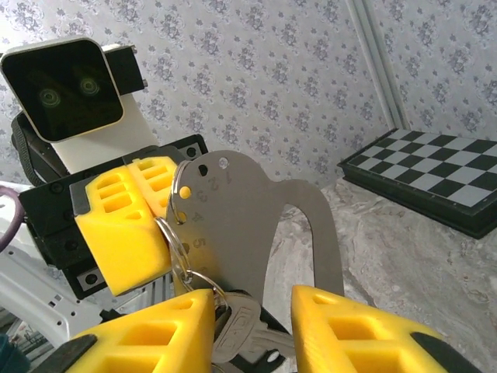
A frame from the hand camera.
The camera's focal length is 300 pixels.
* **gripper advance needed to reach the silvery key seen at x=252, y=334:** 0.5 inches
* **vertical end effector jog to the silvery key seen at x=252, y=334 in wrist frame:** Down by 1.2 inches
